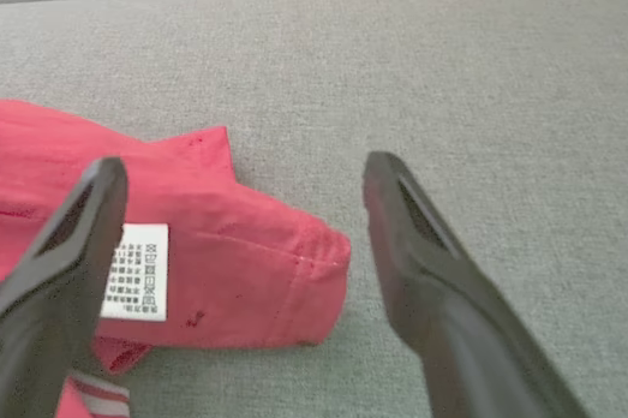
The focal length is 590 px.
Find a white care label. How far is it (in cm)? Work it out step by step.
Pixel: (136, 278)
Opposite edges: (133, 320), (136, 225)
Span in pixels = √((136 − 133)² + (320 − 225)²) = 95 px
True span ≈ 2.7 cm
Depth = focal length × true span ÷ span in pixels = 590 × 2.7 ÷ 95 = 16.8 cm
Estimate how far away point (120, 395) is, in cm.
19.1
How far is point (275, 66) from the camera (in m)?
0.330
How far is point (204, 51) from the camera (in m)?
0.353
